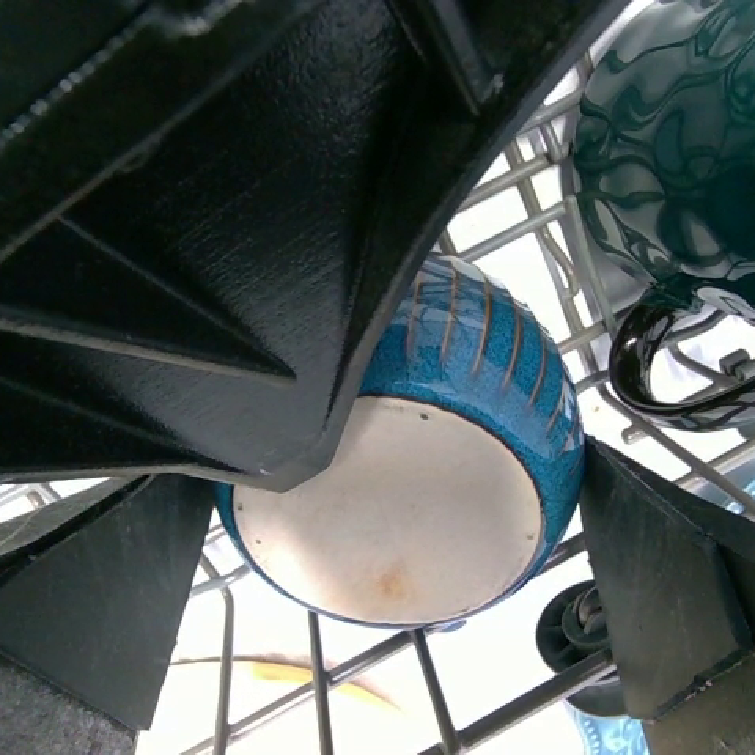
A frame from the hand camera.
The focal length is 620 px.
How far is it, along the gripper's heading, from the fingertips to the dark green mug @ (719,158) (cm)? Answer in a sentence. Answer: Along the tool axis, the dark green mug @ (719,158) sits beyond the tool tip by 3.1cm.
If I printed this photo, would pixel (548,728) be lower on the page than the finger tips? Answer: Yes.
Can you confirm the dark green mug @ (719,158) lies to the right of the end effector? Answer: Yes.
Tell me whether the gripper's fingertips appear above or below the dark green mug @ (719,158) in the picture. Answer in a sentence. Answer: The gripper's fingertips appear below the dark green mug @ (719,158) in the picture.
